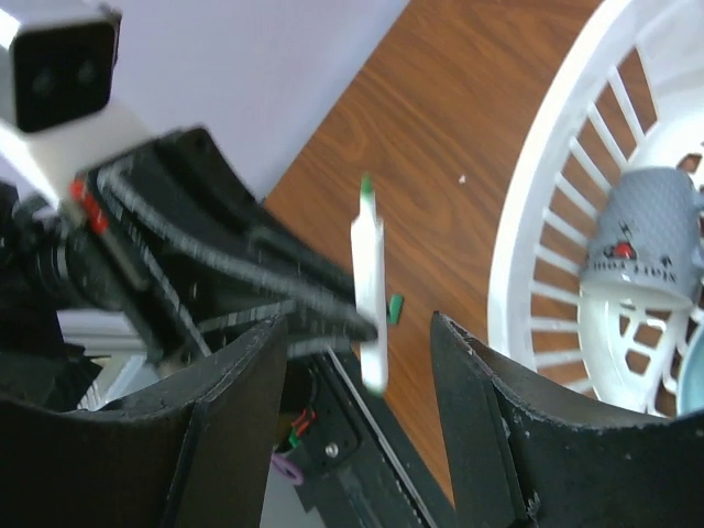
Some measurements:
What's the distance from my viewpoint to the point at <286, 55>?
Around 21 inches.
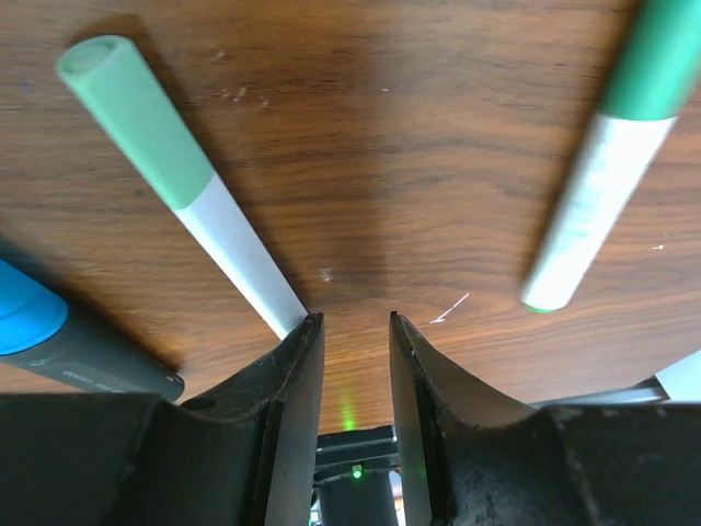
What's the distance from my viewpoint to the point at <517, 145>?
Around 4 inches.
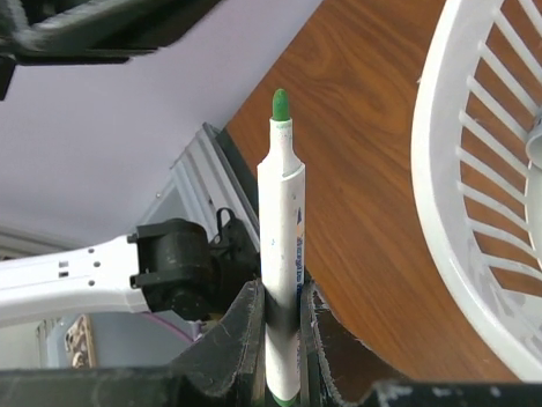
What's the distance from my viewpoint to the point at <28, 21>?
Around 5 inches.
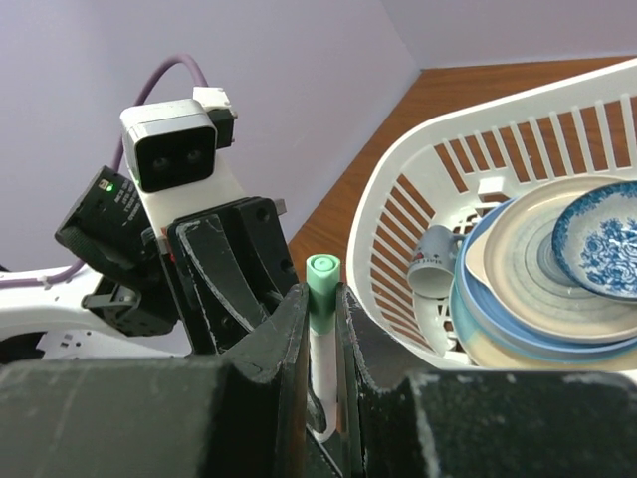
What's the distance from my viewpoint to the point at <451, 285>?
Around 19 inches.
